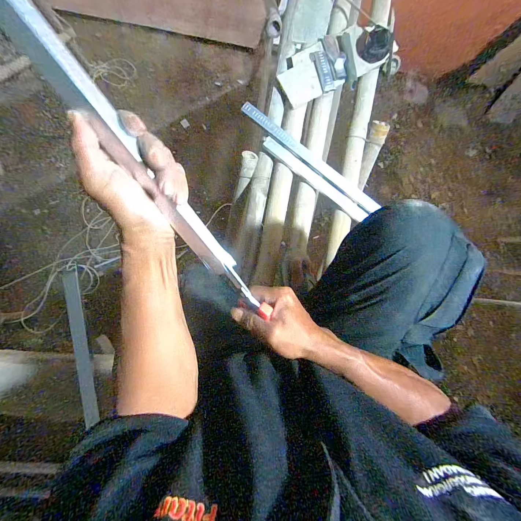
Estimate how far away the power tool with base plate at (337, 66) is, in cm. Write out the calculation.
Edges: (277, 85), (395, 42)
Actual span: about 34.6 cm
Span in pixels = sqrt((395 - 277)^2 + (85 - 42)^2) = 126 px
Focal length: about 260 px
Distance from the camera = focal length * actual span / span in pixels = 260 * 34.6 / 126 = 71.4 cm
